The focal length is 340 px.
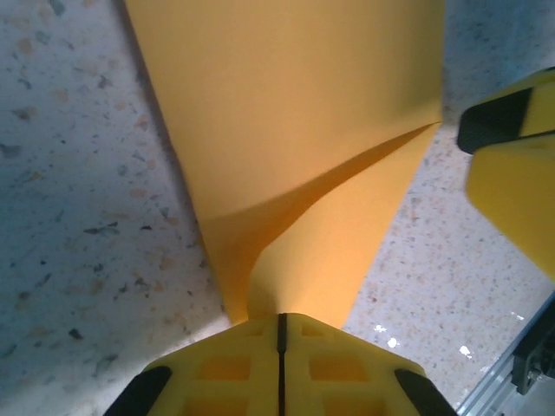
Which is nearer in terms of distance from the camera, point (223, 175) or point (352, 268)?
point (223, 175)

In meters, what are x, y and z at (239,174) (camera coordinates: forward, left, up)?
(0.089, 0.010, 0.009)

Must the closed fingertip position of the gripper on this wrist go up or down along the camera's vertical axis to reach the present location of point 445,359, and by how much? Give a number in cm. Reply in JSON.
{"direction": "down", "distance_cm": 6.0}

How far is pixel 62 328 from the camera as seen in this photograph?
7.6cm

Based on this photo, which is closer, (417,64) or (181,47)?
(181,47)

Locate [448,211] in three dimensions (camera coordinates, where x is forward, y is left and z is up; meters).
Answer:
(0.155, -0.079, -0.002)

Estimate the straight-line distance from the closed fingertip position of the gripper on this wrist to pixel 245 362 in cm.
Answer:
2.5

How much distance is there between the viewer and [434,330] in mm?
186

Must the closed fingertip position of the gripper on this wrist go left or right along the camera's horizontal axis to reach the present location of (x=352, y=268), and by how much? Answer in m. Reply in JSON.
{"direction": "right", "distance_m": 0.027}

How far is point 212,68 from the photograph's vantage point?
77 millimetres

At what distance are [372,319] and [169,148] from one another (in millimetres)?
115

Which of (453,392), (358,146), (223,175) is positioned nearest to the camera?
(223,175)

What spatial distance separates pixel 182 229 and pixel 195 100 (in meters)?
0.031

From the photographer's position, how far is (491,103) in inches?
4.63

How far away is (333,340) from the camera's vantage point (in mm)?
74

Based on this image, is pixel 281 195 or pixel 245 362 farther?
pixel 281 195

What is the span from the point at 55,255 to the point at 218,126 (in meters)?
0.046

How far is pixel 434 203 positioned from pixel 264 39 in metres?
0.104

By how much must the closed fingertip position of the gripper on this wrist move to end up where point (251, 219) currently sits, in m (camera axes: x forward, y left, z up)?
(0.002, 0.009, 0.031)

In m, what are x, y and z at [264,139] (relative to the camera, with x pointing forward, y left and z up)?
(0.090, 0.004, 0.018)

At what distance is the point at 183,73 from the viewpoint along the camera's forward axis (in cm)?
7.4

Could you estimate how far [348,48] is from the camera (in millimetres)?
96

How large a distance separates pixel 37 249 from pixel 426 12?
0.127 meters

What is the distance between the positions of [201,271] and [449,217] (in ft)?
0.397

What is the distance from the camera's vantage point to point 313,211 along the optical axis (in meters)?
0.106

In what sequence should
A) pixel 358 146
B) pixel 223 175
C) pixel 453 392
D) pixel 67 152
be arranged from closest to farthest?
pixel 67 152 → pixel 223 175 → pixel 358 146 → pixel 453 392

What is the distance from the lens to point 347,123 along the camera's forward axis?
0.104 m
